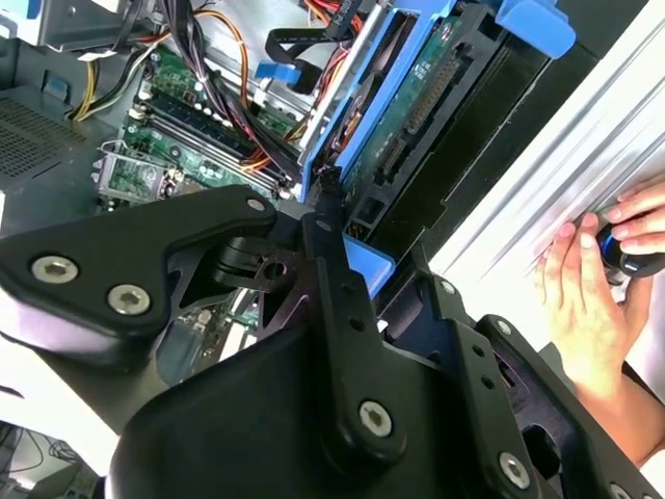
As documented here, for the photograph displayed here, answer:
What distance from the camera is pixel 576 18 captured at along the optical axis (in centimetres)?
18.6

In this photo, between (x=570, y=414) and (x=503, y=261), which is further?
(x=503, y=261)

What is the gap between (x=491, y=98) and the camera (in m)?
0.112

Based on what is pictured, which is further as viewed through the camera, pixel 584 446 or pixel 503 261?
pixel 503 261

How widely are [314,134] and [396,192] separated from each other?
13.2 cm

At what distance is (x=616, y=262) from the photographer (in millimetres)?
397

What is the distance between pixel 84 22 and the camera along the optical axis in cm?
24.5

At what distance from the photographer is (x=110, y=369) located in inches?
2.54

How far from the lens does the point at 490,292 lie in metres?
0.477

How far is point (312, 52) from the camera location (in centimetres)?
35.0

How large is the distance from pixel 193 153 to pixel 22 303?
1.181 feet

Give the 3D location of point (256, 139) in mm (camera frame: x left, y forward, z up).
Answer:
(57, 316, 82)

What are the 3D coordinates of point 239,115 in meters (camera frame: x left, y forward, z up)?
(0.070, 0.316, 0.101)

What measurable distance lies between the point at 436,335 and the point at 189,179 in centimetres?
35.8

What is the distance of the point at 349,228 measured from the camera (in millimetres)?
133

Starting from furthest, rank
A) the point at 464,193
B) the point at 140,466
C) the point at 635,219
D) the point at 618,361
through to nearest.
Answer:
the point at 618,361, the point at 635,219, the point at 464,193, the point at 140,466

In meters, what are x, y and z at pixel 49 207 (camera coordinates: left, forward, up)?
(0.233, 0.337, 0.033)

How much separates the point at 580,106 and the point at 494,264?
0.581 ft

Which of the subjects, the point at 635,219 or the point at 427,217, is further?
the point at 635,219

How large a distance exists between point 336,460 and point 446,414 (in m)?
0.029

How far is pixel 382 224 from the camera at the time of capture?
132 mm

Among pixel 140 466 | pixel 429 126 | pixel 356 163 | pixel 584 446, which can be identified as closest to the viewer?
pixel 140 466
